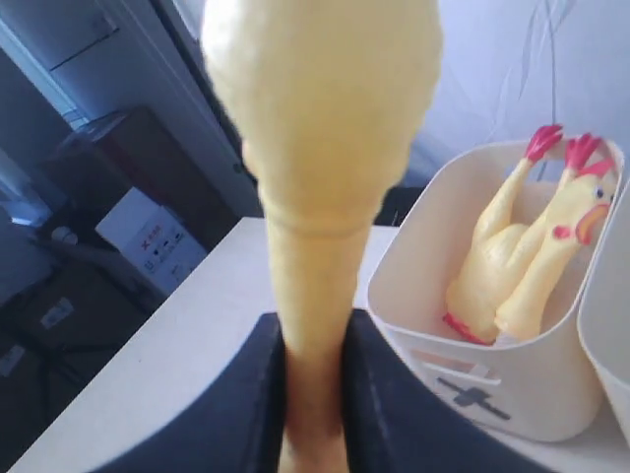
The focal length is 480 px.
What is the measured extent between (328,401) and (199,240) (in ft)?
6.729

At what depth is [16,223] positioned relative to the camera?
211.2 cm

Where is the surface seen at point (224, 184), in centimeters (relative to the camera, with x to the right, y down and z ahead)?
(-40.9, -14.4, 223.9)

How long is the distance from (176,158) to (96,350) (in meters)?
0.873

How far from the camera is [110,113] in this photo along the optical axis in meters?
2.317

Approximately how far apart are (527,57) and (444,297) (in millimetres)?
322

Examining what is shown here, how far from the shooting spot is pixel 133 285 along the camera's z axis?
2.009 meters

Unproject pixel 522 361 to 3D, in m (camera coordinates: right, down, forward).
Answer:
(0.148, 0.103, 0.347)

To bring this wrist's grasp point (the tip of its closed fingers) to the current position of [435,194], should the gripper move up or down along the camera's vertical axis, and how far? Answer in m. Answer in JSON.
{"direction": "up", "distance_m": 0.056}

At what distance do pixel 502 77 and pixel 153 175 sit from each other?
1.720m

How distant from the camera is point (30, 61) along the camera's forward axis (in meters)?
2.378

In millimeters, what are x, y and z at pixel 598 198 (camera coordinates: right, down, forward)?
(230, -14, 396)

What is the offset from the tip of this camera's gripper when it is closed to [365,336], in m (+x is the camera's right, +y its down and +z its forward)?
(0.011, -0.007, -0.021)

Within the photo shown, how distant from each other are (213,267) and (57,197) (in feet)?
5.825

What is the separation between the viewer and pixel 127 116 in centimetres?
206.3

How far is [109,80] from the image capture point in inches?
85.02

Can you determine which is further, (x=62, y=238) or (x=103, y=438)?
(x=62, y=238)

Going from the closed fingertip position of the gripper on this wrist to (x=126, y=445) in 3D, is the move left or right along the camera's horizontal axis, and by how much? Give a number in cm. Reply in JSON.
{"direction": "left", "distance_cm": 26.2}

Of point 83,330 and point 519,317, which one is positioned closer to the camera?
point 519,317

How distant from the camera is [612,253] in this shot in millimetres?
360

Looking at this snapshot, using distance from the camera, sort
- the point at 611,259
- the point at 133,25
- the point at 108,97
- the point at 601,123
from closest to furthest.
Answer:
the point at 611,259
the point at 601,123
the point at 133,25
the point at 108,97

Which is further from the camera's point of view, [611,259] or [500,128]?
[500,128]

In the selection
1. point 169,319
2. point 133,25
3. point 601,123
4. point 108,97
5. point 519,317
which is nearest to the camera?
point 519,317

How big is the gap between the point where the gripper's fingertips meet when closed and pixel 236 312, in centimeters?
72.0

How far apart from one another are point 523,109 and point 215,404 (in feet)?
2.262

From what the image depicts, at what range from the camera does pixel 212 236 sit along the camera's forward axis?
2258 millimetres

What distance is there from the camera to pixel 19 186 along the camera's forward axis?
7.558 feet
